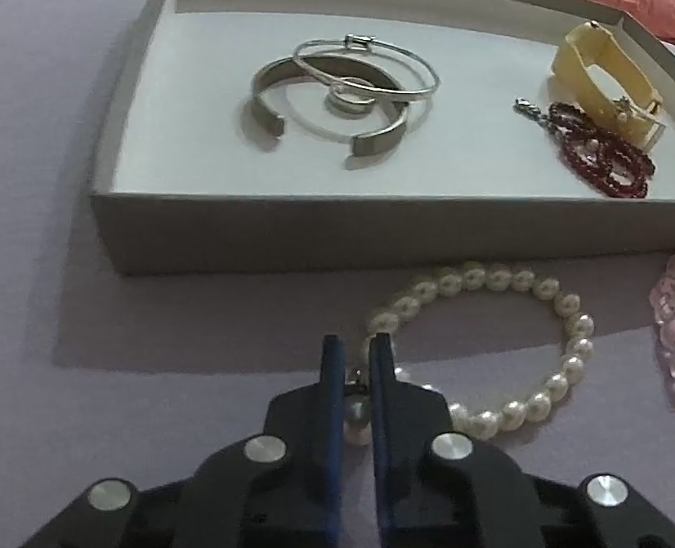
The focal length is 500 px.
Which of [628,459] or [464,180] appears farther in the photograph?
[464,180]

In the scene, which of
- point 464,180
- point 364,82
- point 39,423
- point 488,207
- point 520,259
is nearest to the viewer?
point 39,423

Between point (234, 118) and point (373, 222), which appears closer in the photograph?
point (373, 222)

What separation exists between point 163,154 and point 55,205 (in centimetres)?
4.5

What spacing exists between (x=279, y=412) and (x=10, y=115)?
0.187m

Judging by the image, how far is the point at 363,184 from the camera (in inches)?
7.21

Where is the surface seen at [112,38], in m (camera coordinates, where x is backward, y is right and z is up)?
(-0.226, -0.121, 0.122)

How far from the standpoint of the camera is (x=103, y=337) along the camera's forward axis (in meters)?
0.134

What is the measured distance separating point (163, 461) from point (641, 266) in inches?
7.41

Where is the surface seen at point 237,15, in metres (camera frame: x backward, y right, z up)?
(-0.251, -0.058, 0.144)

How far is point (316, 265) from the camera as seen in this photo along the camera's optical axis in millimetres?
154

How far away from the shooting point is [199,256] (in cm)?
14.3

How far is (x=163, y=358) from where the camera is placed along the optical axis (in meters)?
0.134

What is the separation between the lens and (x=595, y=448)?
0.439 feet

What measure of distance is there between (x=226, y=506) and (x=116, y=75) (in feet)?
0.678

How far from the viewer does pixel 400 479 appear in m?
0.076

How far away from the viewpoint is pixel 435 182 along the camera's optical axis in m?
0.190

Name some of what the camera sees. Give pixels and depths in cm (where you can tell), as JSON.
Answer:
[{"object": "pearl bracelet", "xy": [489, 340]}, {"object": "tray", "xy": [422, 231], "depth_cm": 14.7}]
